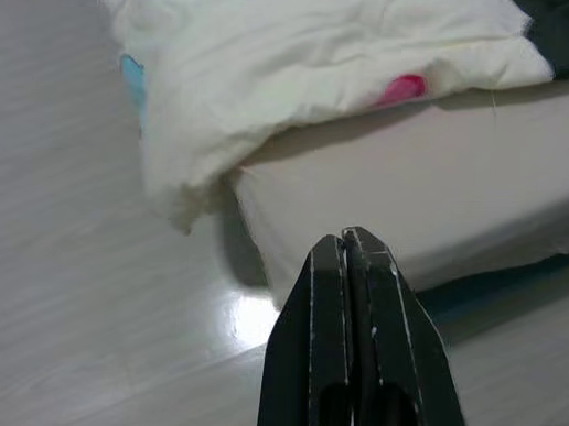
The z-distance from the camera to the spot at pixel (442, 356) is 2.7 in.
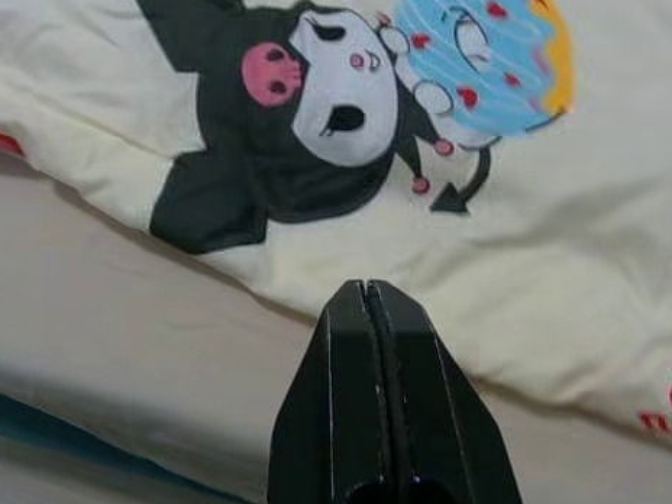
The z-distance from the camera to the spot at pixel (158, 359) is 13.1 in.
